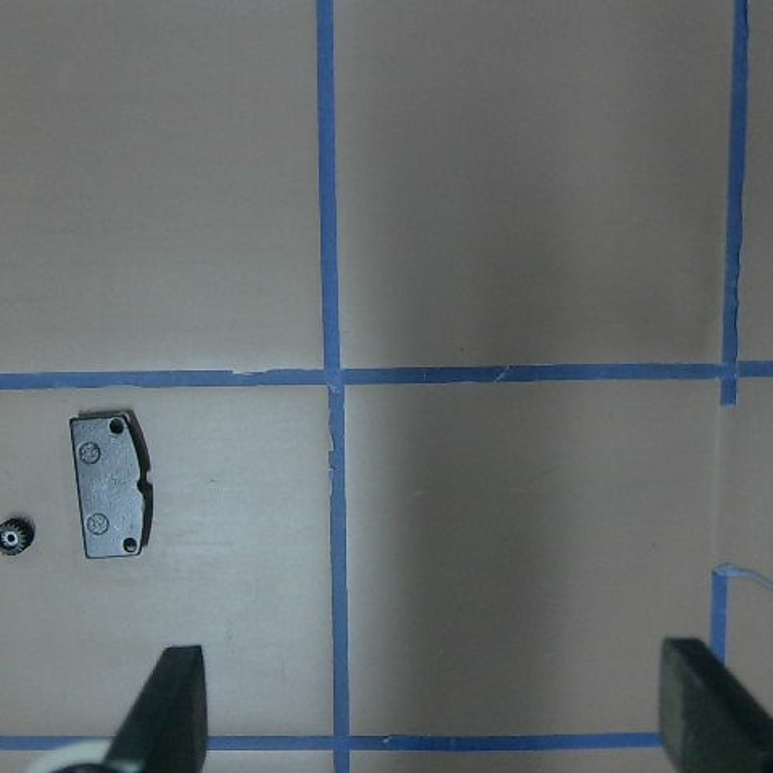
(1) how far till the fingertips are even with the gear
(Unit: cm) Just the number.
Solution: 29.9
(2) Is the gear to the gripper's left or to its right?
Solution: left
